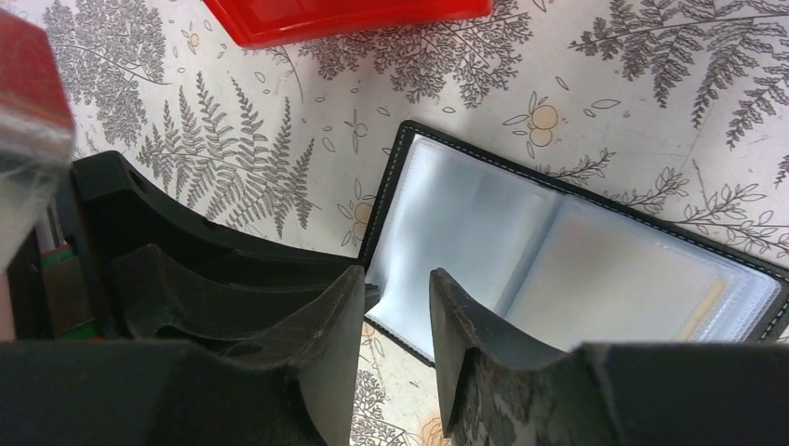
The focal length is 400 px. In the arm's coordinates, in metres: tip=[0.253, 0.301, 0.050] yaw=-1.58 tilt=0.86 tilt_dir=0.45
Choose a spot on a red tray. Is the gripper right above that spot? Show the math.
Red tray: at (264, 23)
Where the gripper would land: (441, 254)
Error right in the picture ≈ -0.067 m
Error up in the picture ≈ 0.103 m
Picture right, in the arm's axes = (cos(yaw), sin(yaw)) = (cos(-1.58), sin(-1.58)) = (-0.009, -1.000)
Picture up, in the arm's axes = (-sin(yaw), cos(yaw)) = (1.000, -0.009)
Move = error right × picture right + error up × picture up = -0.067 × (-0.009, -1.000) + 0.103 × (1.000, -0.009) = (0.104, 0.066) m
Target = tip + move = (0.253, 0.301) + (0.104, 0.066) = (0.357, 0.367) m
Length of the move = √(0.104² + 0.066²) = 0.123 m
Lined up (within 0.02 m)? 0.123 ≥ 0.02, so no
